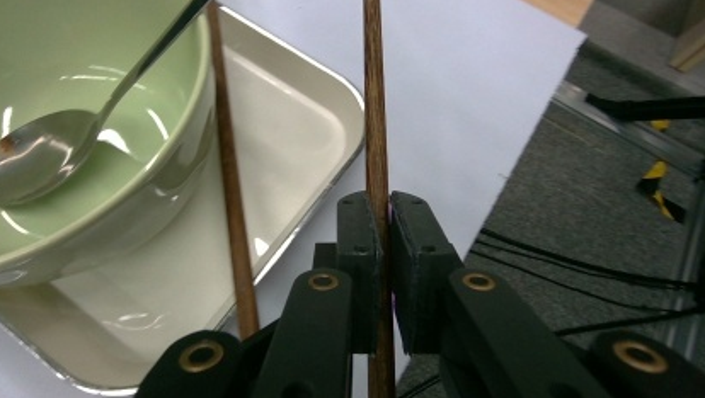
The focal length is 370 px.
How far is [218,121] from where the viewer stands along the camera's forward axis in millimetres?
169

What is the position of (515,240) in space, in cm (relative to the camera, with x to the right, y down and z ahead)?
(37.1, 9.6, 84.6)

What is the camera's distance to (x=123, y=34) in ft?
0.460

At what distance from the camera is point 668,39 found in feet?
3.815

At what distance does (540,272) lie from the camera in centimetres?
82.2

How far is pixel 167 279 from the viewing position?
0.458 ft

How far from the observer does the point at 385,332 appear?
0.087m

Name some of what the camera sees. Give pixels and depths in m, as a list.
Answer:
- green bowl (116, 167): 0.145 m

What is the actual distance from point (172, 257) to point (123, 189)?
66 mm

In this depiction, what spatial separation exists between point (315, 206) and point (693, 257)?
108.9 cm

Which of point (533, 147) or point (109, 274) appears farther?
point (533, 147)

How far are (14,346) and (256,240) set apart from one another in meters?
0.089

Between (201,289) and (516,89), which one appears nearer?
(201,289)

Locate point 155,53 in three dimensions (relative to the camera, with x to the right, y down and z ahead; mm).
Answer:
(-62, -46, 114)

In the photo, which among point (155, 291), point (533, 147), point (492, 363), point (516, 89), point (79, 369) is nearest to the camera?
point (492, 363)

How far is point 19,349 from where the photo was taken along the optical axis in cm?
12.6

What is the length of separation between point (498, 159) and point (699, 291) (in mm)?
968

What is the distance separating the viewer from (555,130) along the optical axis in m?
0.985
